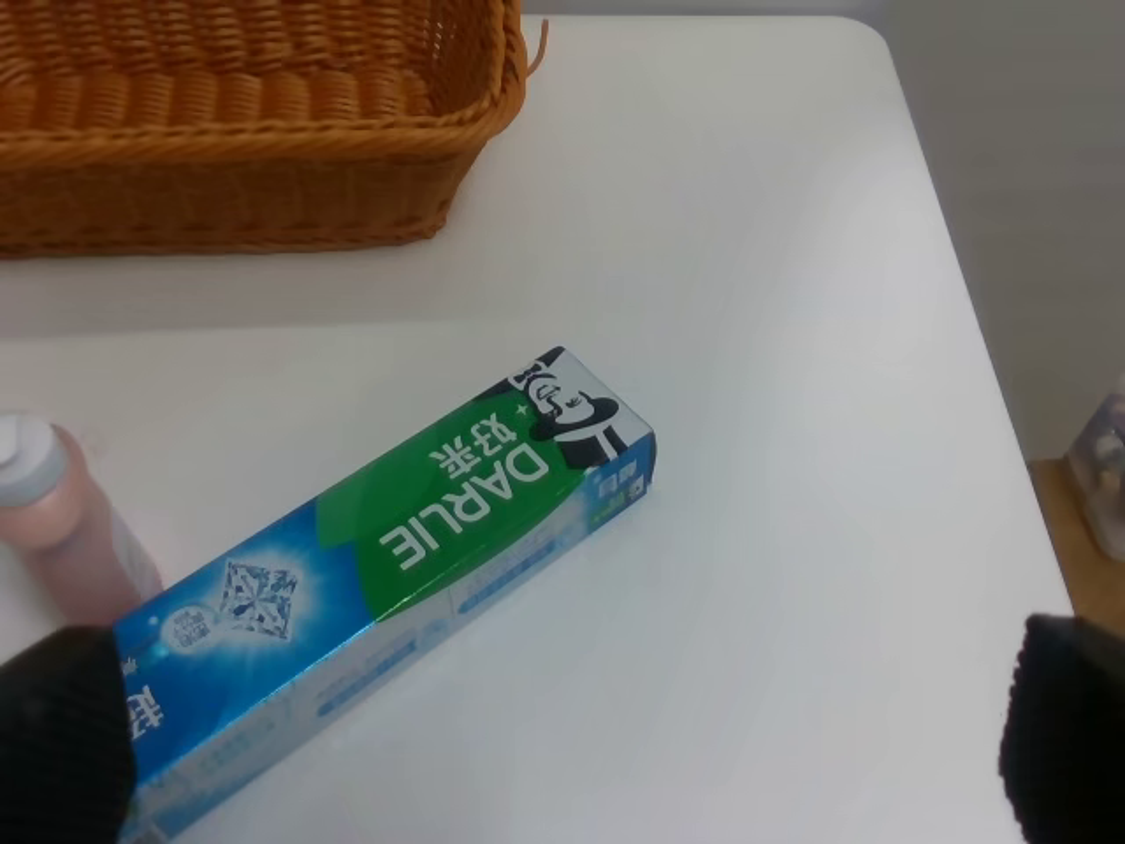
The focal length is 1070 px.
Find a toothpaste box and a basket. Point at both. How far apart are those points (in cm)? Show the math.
Toothpaste box: pixel (389, 563), depth: about 38.1 cm
Basket: pixel (231, 185), depth: about 47.5 cm
Offset in the image plane: about 17.6 cm
Depth offset = 47.5 - 38.1 = 9.4 cm
Total distance = sqrt(offset in the image plane^2 + depth offset^2) = sqrt(17.6^2 + 9.4^2) = 20.0 cm
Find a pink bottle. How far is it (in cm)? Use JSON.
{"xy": [62, 510], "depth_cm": 33.4}
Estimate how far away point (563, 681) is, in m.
0.41
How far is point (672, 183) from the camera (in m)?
0.58
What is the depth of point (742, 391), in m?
0.50
